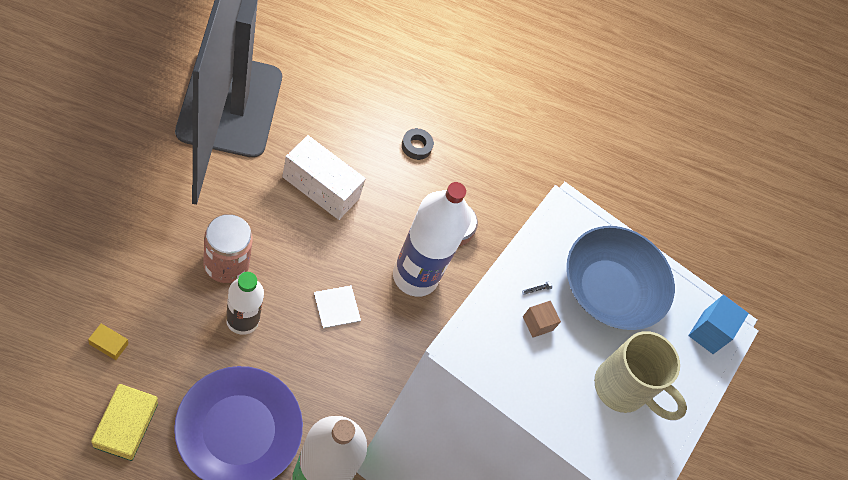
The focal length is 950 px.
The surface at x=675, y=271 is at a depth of 1.2 meters.
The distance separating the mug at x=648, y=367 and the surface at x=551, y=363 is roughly 0.1 meters.
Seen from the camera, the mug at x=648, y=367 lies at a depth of 1.1 meters.
